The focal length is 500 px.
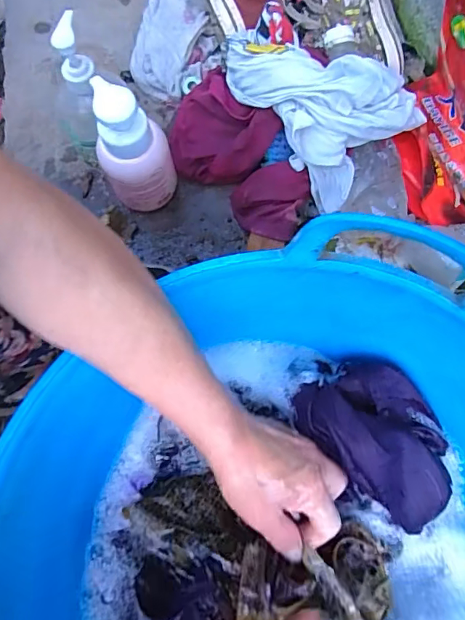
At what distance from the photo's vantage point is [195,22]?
543 millimetres

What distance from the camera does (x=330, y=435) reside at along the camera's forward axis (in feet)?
1.277

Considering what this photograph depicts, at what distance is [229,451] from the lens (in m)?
0.321

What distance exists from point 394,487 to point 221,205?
320mm

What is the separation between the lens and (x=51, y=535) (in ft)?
1.202

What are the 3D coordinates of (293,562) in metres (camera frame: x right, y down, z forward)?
(0.044, 0.173, 0.369)

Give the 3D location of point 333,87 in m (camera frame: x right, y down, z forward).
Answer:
(0.092, -0.203, 0.426)

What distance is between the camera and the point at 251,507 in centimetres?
33.8

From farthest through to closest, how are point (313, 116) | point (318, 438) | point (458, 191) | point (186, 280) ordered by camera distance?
point (458, 191), point (313, 116), point (318, 438), point (186, 280)

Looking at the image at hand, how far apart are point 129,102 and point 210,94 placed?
13.9cm

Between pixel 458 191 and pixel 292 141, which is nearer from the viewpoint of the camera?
pixel 292 141

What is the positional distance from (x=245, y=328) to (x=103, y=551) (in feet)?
0.664

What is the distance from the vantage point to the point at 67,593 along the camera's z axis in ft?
1.247

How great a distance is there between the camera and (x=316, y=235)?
308mm

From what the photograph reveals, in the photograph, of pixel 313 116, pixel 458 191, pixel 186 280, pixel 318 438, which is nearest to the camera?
pixel 186 280

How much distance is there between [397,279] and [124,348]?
7.16 inches

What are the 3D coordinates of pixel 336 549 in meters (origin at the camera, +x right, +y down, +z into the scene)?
(0.079, 0.179, 0.399)

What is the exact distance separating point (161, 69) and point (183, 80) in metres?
0.031

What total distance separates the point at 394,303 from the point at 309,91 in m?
0.216

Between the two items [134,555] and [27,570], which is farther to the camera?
[134,555]

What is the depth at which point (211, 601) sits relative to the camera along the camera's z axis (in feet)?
1.254

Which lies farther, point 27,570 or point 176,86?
point 176,86

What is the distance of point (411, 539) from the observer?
1.376 feet
